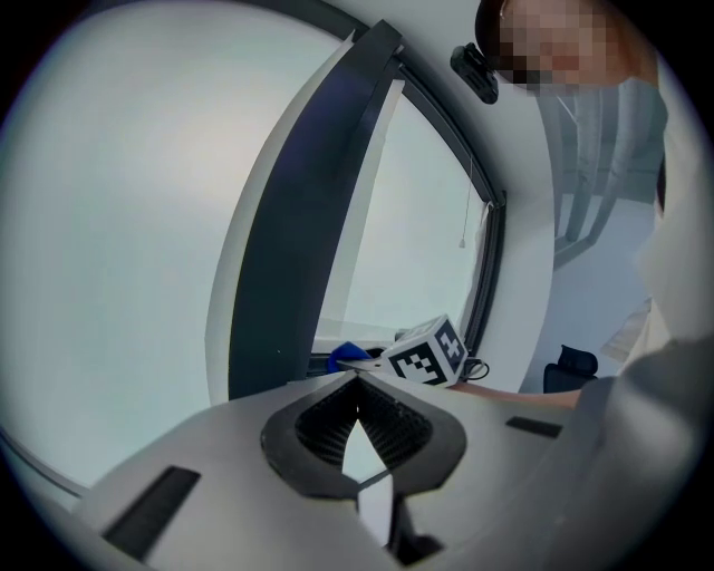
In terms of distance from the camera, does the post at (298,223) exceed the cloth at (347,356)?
no
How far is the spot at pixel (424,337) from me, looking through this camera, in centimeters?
16.7 centimeters
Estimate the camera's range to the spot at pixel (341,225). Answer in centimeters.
23.1 centimeters
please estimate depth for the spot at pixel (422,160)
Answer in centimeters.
41.0 centimeters
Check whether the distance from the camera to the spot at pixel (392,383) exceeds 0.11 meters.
no
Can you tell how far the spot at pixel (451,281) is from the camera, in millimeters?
600 millimeters
